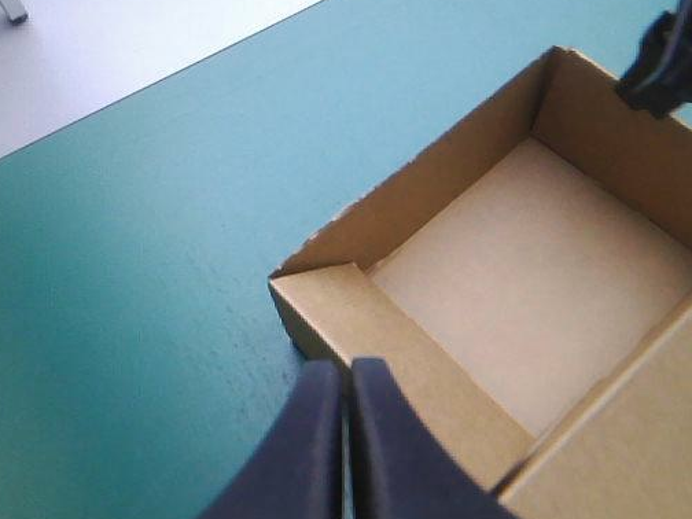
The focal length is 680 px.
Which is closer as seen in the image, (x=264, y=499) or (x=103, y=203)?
(x=264, y=499)

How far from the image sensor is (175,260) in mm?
571

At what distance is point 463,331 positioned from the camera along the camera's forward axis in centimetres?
52.1

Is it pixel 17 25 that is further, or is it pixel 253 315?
pixel 17 25

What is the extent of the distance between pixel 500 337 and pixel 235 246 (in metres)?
0.228

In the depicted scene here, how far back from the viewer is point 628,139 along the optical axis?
0.510m

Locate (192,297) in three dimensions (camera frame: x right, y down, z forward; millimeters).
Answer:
(-125, 31, 554)

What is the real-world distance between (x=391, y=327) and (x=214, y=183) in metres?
0.227

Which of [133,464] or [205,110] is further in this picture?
[205,110]

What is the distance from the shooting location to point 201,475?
48.8 centimetres

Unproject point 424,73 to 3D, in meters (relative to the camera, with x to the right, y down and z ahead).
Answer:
(0.075, -0.178, 0.643)

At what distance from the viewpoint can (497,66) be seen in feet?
2.098

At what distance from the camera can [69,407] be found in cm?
52.0

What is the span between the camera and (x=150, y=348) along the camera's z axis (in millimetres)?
536

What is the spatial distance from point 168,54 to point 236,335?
87.1 centimetres

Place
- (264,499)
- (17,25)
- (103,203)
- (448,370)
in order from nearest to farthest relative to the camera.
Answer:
(264,499) → (448,370) → (103,203) → (17,25)

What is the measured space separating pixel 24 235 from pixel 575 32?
54.3 centimetres

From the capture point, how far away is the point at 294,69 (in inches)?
25.95

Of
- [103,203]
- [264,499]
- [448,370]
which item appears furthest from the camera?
[103,203]

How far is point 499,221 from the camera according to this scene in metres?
0.561

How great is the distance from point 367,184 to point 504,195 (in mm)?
117

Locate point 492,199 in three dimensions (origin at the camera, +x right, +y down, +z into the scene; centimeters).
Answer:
(12.3, -5.1, 57.2)

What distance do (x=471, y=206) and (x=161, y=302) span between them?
0.269m
